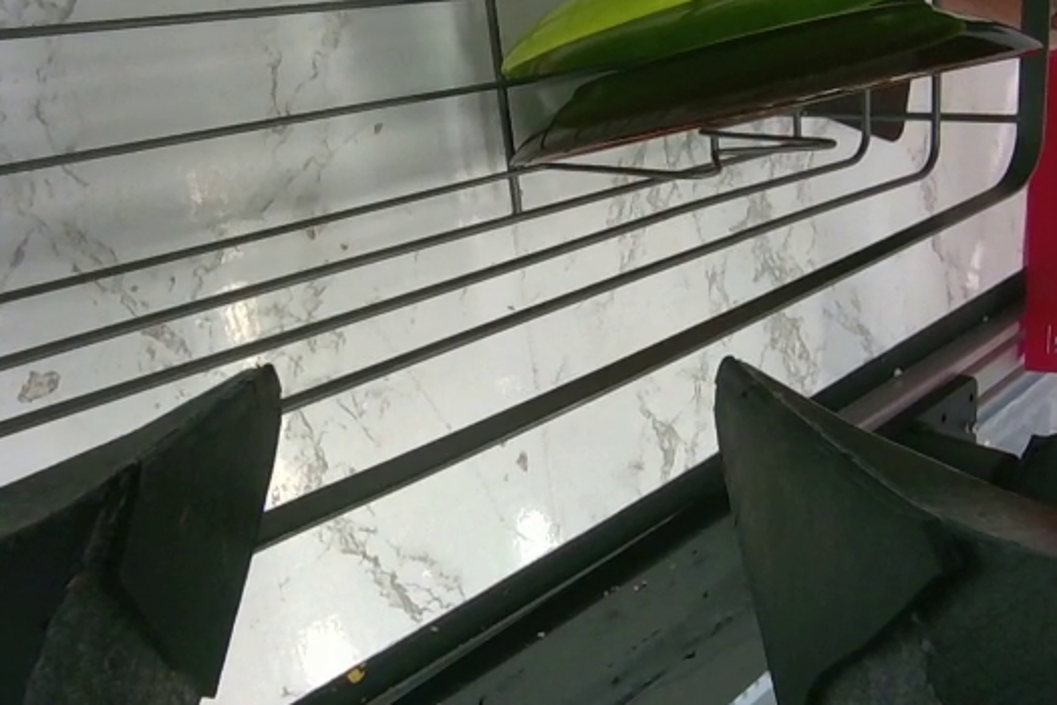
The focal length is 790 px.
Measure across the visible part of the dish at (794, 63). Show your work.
Physical span ≈ 12.7 cm
Edges: (538, 131), (985, 21)
Apparent span = √((985 - 538)² + (131 - 21)²) = 460 px
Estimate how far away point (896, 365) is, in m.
0.507
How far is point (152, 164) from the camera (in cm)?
22.7
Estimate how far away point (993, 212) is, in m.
0.556
